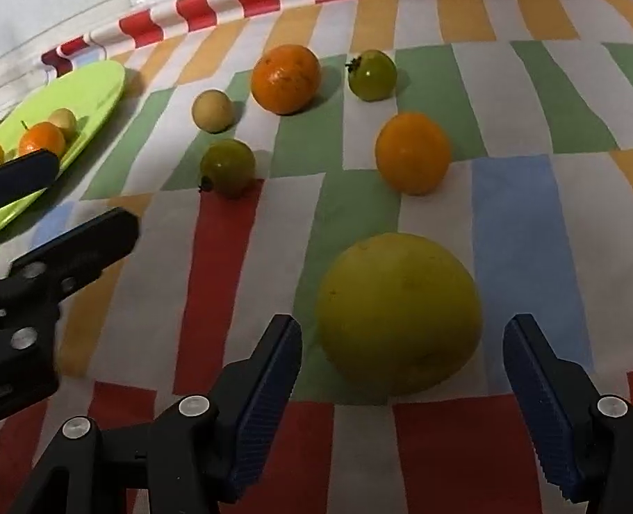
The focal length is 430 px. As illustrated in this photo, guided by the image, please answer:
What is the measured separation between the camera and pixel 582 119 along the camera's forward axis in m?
0.183

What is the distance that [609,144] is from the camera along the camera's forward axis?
169 mm

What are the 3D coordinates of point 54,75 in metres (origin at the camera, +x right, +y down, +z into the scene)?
(-0.343, -0.208, 0.431)

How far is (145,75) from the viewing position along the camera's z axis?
339 millimetres

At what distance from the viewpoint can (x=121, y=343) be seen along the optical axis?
17.8cm

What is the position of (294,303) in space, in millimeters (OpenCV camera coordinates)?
(-9, 18, 168)

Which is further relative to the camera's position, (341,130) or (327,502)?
(341,130)

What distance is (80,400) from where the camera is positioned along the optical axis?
16.6cm

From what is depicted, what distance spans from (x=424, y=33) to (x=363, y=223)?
173mm

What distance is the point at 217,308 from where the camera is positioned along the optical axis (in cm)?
17.6

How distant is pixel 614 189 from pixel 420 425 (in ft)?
0.433

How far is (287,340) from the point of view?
0.111m

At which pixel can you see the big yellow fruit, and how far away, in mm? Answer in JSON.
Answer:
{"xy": [398, 318], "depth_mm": 107}

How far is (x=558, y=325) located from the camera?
0.433ft

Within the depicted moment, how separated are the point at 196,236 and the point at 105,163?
123mm

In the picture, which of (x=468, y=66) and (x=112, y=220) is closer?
(x=112, y=220)

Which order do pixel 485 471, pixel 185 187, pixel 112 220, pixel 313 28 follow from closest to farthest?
pixel 485 471, pixel 112 220, pixel 185 187, pixel 313 28
